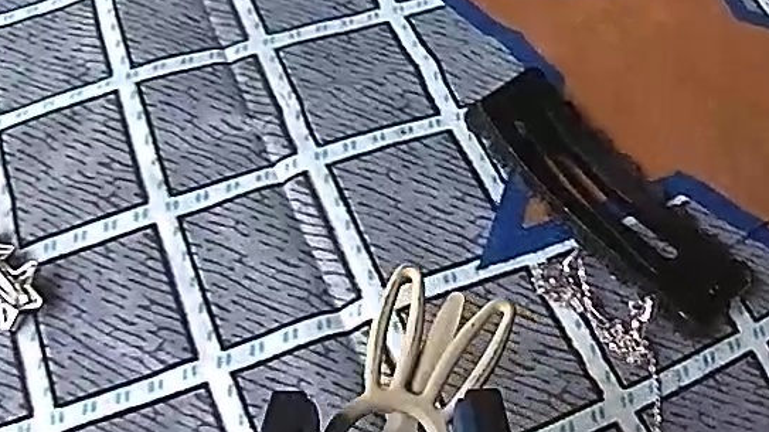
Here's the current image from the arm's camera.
Question: I want a half-size crop that excludes the long black hair clip @ (608, 200). Which half do I discard, right or left?
Answer: Right

Question: If a marble started at the long black hair clip @ (608, 200) and rolled straight toward the left edge of the photo, would it cross the photo's centre line?
Answer: Yes

Question: If a second camera were placed far out along the first camera's view direction, facing back at it, which object would it see as more distant, the long black hair clip @ (608, 200) or the pale metal rabbit-shaped hair clip @ (408, 407)?
Answer: The pale metal rabbit-shaped hair clip

Question: With one ping from a sonar on the camera, would it pick up the echo off the long black hair clip @ (608, 200) after the one off the pale metal rabbit-shaped hair clip @ (408, 407)?
Answer: Yes

